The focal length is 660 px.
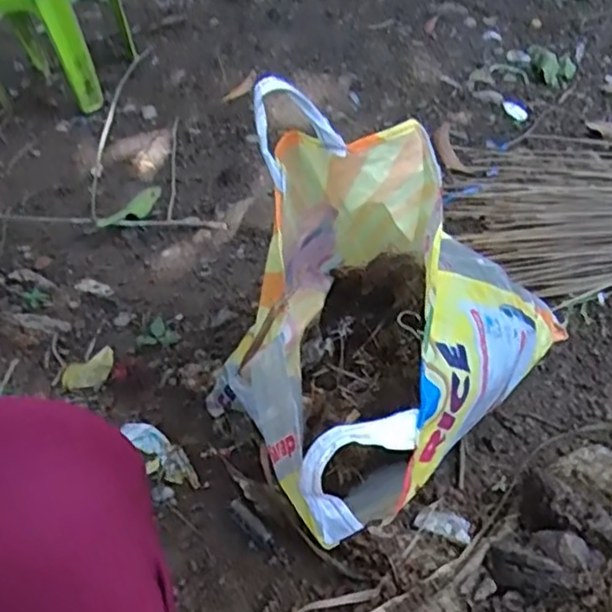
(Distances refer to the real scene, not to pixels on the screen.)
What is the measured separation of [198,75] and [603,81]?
0.735 m

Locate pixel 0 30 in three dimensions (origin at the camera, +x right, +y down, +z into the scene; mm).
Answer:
(-659, -594, 1400)

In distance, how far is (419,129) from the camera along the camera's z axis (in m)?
0.573

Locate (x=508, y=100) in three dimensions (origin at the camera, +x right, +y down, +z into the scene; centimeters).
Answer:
(34.5, -35.0, 111.1)

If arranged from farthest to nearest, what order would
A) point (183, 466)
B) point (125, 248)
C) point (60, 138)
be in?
point (60, 138), point (125, 248), point (183, 466)

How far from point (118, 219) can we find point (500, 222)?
1.823 feet

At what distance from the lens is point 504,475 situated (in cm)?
67.7

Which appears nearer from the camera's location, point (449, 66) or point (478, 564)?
point (478, 564)

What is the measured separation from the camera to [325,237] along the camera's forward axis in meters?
0.735

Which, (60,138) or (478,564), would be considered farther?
(60,138)

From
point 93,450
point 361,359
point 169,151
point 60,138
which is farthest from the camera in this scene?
point 60,138

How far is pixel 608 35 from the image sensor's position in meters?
1.280

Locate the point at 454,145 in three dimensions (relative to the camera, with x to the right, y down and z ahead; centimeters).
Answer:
(23.3, -25.1, 102.4)

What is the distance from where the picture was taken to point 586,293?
0.807 metres

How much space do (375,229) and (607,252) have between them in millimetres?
320

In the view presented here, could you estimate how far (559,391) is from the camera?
737 millimetres

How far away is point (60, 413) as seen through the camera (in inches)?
11.37

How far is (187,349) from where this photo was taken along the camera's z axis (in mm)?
820

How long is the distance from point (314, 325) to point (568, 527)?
0.319 meters

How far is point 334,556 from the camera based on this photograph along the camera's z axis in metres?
0.625

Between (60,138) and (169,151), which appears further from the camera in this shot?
(60,138)

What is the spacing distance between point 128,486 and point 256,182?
2.554ft

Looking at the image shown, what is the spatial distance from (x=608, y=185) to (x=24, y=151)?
100.4cm
